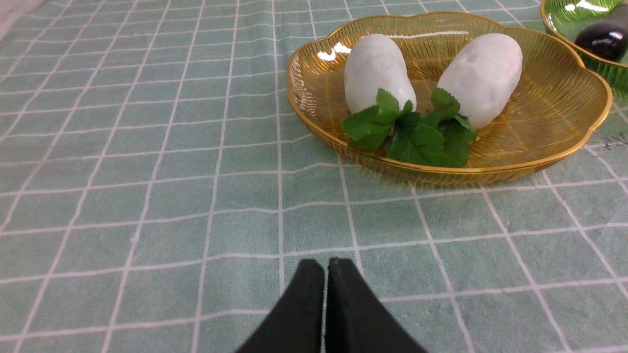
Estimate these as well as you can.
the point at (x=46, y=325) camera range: 246mm.
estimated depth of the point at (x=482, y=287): 252mm.
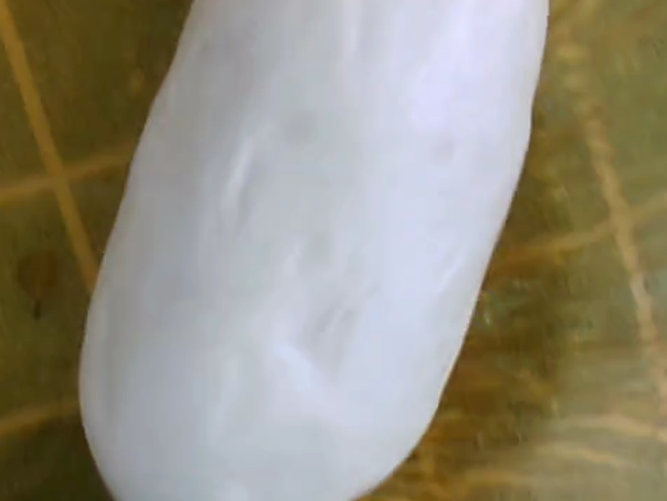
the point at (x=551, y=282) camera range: 237mm.
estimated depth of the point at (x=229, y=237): 175mm.
